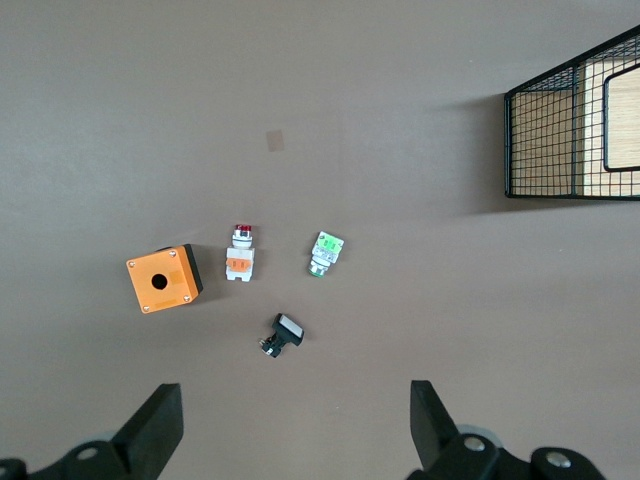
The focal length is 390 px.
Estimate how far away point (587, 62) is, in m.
0.426
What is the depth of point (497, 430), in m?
0.649
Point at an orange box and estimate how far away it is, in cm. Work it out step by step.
Location: (165, 277)
Endpoints: (134, 288), (197, 270)
Span in the image = √((197 - 134)² + (288 - 270)²) = 66 px
Physical span ≈ 8.7 cm
Distance = focal length · physical span / span in the image = 390 · 8.7 / 66 = 51.4 cm
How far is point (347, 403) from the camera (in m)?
0.630
